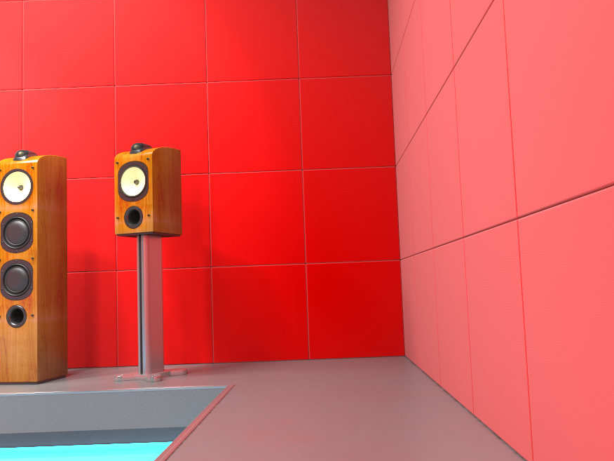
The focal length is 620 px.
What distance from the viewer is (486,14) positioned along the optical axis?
1.45 meters

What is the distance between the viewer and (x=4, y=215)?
2.82m

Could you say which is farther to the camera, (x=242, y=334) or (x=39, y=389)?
(x=242, y=334)

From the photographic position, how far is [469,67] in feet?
5.32

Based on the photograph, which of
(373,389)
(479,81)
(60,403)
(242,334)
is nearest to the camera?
(479,81)

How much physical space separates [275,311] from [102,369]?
921 mm

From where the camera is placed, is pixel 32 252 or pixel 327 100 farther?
pixel 327 100

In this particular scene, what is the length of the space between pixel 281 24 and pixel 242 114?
0.54m

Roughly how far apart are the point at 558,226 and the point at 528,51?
351 millimetres

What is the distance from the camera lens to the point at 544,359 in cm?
114

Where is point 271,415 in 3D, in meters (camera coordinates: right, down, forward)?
(-0.11, 0.55, 1.86)

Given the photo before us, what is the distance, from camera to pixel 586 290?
95 cm

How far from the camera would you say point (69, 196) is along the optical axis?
3346 millimetres

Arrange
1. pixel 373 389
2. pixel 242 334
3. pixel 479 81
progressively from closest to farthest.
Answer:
pixel 479 81 < pixel 373 389 < pixel 242 334

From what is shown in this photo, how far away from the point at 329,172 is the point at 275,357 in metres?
1.01

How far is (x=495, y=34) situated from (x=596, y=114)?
22.1 inches

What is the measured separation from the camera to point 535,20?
44.2 inches

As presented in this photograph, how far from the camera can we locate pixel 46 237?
112 inches

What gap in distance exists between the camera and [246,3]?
341cm

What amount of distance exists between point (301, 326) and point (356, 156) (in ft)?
3.10

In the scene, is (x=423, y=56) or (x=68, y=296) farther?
(x=68, y=296)

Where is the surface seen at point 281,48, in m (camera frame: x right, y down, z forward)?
(-0.14, -0.99, 3.38)

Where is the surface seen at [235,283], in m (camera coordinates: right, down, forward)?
(-0.37, 0.28, 3.28)
